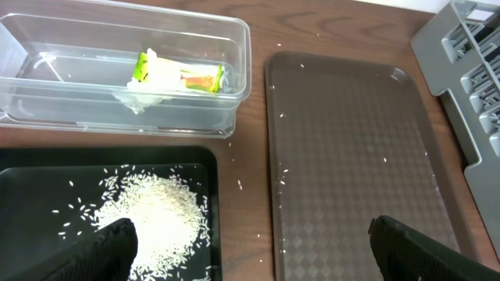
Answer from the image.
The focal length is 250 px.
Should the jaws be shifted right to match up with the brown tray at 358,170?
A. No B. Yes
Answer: B. Yes
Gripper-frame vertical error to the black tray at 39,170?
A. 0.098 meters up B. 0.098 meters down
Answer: B. 0.098 meters down
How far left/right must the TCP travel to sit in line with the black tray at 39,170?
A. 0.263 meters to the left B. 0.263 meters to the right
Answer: A. 0.263 meters to the left
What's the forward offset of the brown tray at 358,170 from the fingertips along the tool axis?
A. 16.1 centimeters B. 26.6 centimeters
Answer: B. 26.6 centimeters
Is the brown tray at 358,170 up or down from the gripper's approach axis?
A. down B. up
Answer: A. down
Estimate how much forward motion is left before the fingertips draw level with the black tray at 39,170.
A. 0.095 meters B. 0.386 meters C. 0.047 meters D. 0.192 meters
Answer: D. 0.192 meters
